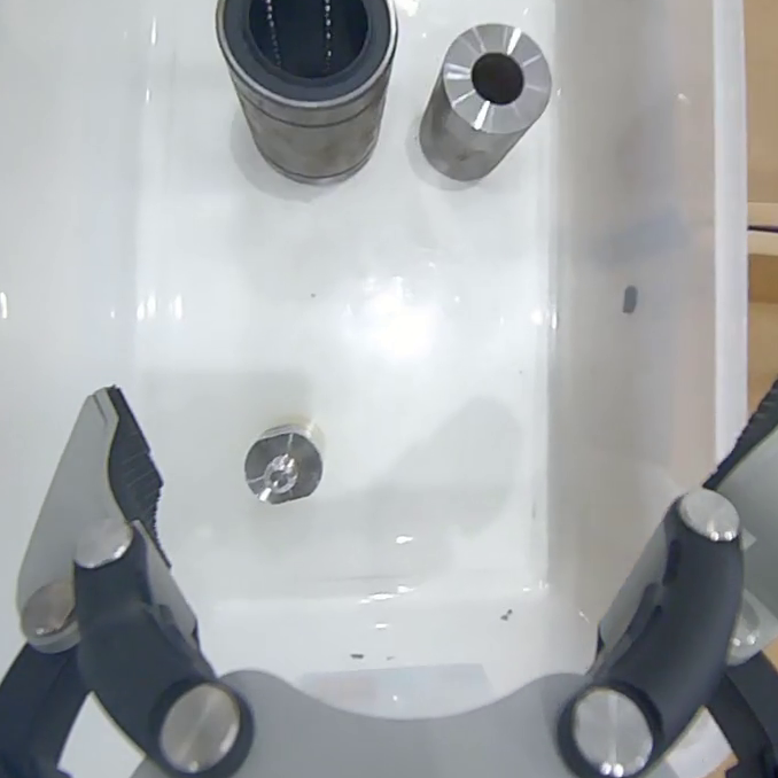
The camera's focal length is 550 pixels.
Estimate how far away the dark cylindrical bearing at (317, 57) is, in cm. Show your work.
Physical size ~ 4.9 cm
Edge pixels: (234, 85), (396, 31)
Apparent size = sqrt((396 - 234)**2 + (85 - 31)**2) = 171 px
Distance from the camera = focal length * physical size / apparent size = 550 * 4.9 / 171 = 15.8 cm
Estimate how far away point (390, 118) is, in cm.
22.8
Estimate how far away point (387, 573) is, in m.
0.227
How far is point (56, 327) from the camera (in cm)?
16.7
